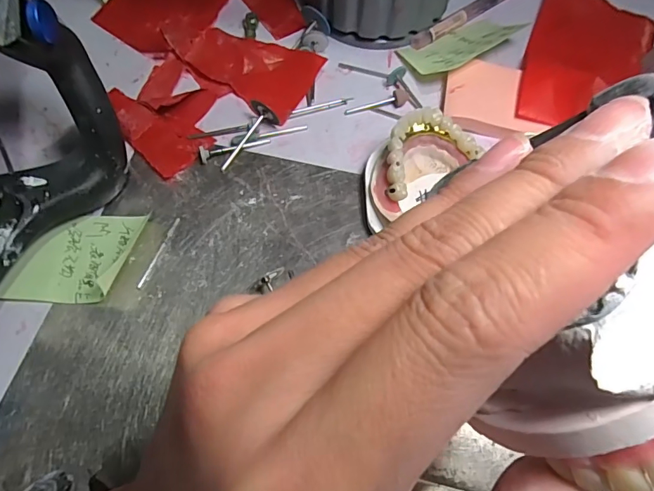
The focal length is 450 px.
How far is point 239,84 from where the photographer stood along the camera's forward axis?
29.2 centimetres

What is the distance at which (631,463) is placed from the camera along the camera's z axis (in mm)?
93

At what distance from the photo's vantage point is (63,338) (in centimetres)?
22.1

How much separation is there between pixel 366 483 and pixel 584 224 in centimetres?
5.0

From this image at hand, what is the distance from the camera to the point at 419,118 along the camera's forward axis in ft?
0.788

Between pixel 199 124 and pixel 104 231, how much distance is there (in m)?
0.087

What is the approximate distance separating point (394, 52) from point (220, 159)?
5.65 inches

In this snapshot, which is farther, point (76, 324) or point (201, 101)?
point (201, 101)

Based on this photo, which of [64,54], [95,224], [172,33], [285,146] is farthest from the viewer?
[172,33]

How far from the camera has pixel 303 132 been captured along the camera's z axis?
28.1 centimetres

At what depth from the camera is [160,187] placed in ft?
0.854

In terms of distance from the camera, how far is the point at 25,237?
22.5cm

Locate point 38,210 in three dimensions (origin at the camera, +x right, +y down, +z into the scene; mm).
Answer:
(-145, -18, 226)

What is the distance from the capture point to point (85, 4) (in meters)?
0.328

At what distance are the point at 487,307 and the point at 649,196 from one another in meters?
0.030

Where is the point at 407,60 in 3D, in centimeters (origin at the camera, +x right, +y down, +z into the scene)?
(5.4, -12.4, 30.2)

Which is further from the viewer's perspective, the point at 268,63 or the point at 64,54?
the point at 268,63

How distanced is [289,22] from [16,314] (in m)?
0.254

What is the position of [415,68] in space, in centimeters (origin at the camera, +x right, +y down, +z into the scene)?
(5.8, -11.6, 29.7)

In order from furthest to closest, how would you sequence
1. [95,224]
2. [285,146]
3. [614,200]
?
1. [285,146]
2. [95,224]
3. [614,200]

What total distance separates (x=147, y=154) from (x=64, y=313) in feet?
0.327

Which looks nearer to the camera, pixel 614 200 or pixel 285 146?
pixel 614 200

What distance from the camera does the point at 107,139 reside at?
0.767 ft
